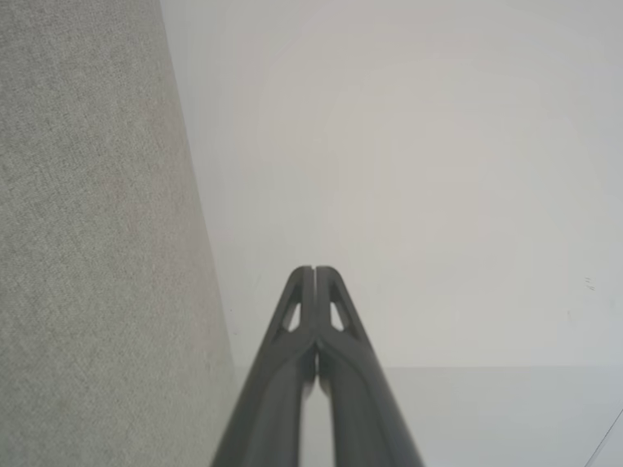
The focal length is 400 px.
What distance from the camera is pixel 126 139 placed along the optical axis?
0.277m

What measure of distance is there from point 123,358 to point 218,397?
25.4 centimetres

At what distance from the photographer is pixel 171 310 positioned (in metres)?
0.353

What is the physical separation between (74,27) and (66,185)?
9.2 cm

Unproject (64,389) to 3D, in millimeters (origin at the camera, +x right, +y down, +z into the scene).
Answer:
(-131, 83, 217)

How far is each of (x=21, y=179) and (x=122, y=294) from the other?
110 millimetres

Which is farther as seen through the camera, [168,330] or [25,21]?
[168,330]

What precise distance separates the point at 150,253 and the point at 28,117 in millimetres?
142

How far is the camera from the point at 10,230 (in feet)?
0.584

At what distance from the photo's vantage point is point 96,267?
24.1 cm

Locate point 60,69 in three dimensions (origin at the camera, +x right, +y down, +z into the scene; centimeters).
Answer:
(-13.4, -8.7, 20.9)

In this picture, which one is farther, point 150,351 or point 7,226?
point 150,351

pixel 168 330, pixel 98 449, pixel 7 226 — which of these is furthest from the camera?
pixel 168 330

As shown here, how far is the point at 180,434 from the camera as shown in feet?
1.246

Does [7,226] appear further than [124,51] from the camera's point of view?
No

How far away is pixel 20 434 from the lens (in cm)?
18.8

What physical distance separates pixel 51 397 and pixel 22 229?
3.46 inches

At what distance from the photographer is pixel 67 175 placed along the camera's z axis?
0.214m

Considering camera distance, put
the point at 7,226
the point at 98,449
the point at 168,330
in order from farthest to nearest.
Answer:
the point at 168,330 → the point at 98,449 → the point at 7,226

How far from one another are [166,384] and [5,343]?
0.180 metres

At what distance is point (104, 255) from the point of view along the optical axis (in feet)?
0.820

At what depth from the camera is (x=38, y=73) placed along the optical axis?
192 millimetres

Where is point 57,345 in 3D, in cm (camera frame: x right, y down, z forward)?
(-13.2, 5.8, 21.1)
